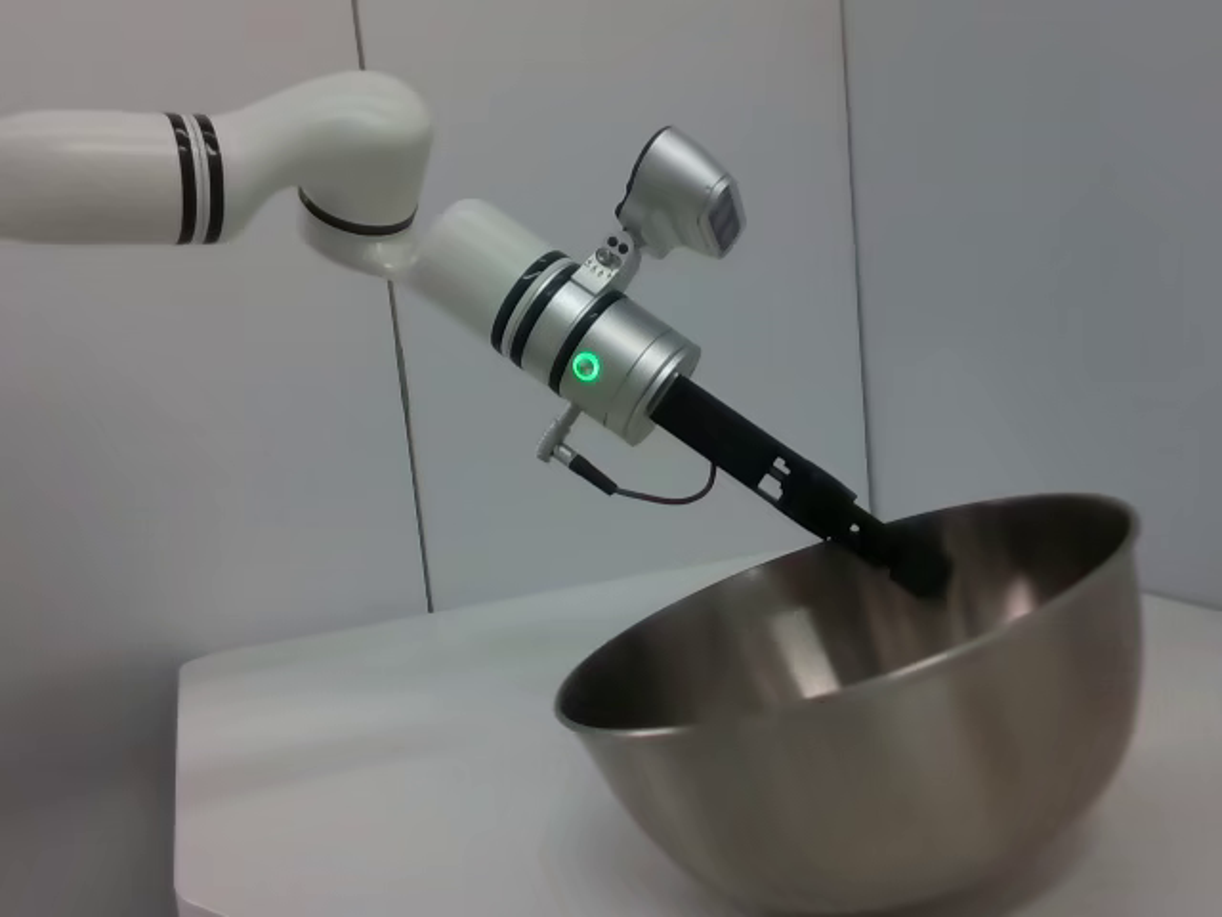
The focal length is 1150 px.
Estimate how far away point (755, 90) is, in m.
0.934
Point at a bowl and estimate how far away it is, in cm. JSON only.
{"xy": [833, 744], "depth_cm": 36.5}
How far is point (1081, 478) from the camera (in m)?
0.791
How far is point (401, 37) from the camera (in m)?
0.835
